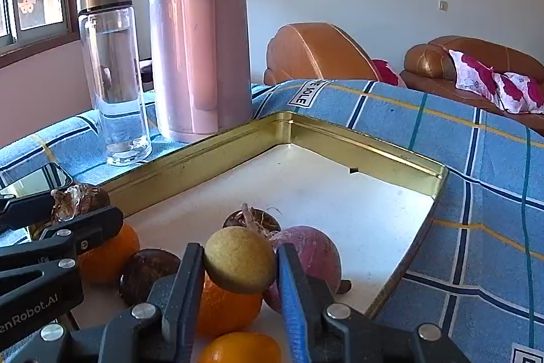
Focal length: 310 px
Operator: To make the pink kettle near (199, 14) as far from the camera as the dark brown fruit near (149, 265), which way would the pink kettle near (199, 14) need to move, toward the camera or away from the camera?
Robot: toward the camera
Operator: Subtracting the camera distance of the small tan round fruit near (240, 260) from that of the dark brown fruit near (149, 265), is the result positive or negative?
Robot: positive
Operator: If the dark brown fruit near (149, 265) and the small tan round fruit near (240, 260) swapped places, which one would move leftward in the picture, the dark brown fruit near (149, 265) or the small tan round fruit near (240, 260)?
Robot: the small tan round fruit
Operator: If the small tan round fruit near (240, 260) were moved to exactly where the pink kettle near (199, 14) is, would it look bigger in the photo?
Robot: no
